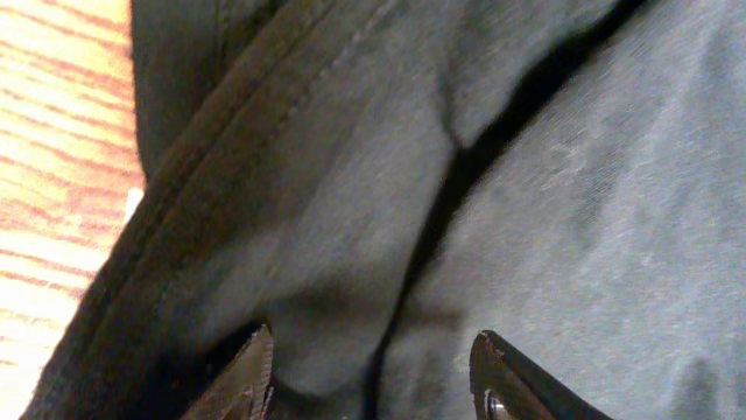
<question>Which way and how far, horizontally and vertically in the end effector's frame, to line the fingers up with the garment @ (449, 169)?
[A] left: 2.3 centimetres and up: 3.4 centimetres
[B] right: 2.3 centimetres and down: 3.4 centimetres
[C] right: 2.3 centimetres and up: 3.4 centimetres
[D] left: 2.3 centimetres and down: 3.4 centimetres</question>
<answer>C</answer>
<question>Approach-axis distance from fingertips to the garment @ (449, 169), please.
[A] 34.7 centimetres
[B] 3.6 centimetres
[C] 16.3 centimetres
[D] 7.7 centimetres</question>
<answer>B</answer>
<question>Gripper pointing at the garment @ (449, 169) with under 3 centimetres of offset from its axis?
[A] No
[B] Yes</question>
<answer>A</answer>
